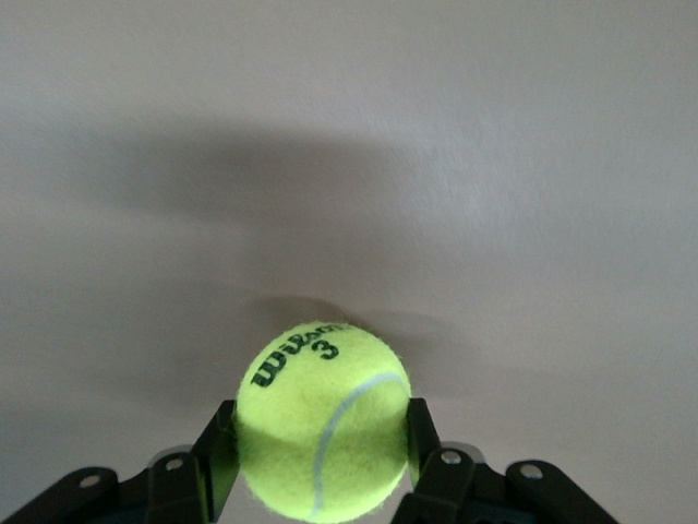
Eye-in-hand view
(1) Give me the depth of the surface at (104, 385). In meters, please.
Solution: 0.182
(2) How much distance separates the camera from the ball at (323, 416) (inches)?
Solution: 4.8
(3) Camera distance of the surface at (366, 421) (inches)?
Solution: 5.0
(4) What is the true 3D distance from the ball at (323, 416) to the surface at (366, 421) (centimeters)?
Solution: 1.4
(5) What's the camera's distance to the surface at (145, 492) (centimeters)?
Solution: 10.7
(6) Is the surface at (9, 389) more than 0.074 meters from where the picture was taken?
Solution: yes
